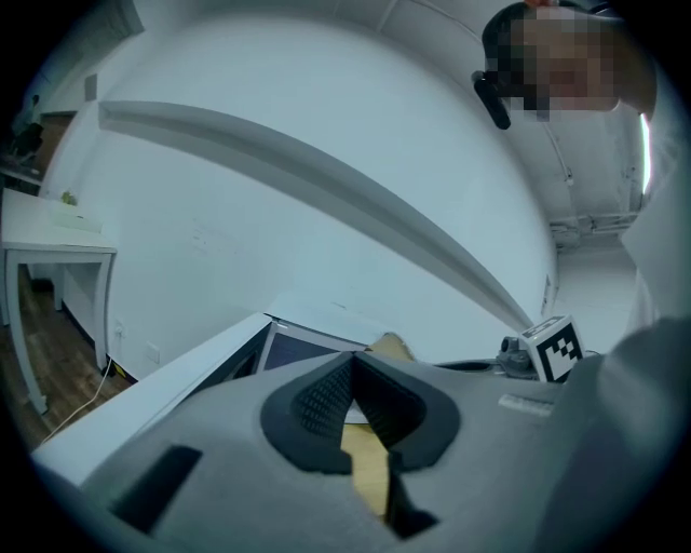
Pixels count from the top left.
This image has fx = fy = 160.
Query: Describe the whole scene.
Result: A grey gripper with black textured jaws fills the bottom of a fisheye view, with a tan object visible between and beyond the jaws. Behind it are a white wall with a long ledge, a white table on a wood-look floor at the left, and a small cube with a black-and-white marker at the right. A person with a pixelated face, wearing something dark on their head, is at the upper right.
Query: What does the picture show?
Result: A fisheye view from a gripper with black textured jaws, facing a white wall in a room with white tables and a person at the upper right.
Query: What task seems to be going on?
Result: Someone seems to be using a gripper to handle or reach for a tan object, though the exact task isn't clear.
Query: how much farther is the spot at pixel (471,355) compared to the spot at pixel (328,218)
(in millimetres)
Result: I'd say 347 millimetres.
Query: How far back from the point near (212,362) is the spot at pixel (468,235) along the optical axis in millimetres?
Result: 604 millimetres.
